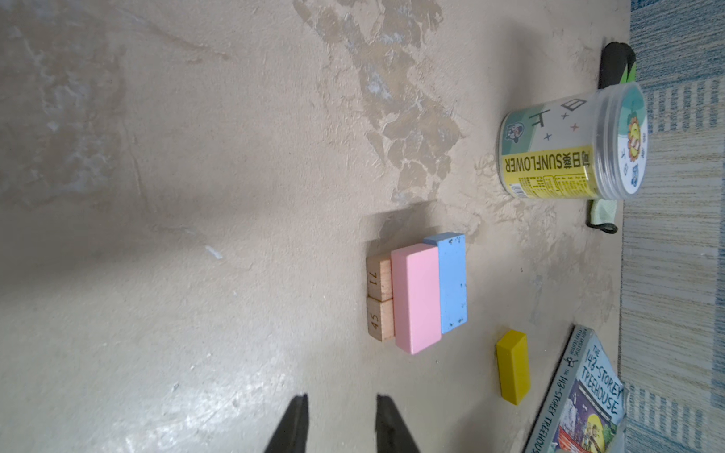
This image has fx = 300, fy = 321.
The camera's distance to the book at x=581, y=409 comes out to 40.0 cm.
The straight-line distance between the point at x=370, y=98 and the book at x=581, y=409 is 44.5 cm.
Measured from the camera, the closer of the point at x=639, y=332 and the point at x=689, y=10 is the point at x=689, y=10.
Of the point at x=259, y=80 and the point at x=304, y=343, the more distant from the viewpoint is the point at x=304, y=343.
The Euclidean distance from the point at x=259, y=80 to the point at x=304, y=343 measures 14.0 cm.
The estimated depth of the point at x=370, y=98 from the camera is 19.4 cm.
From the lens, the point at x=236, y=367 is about 15.5 cm away.
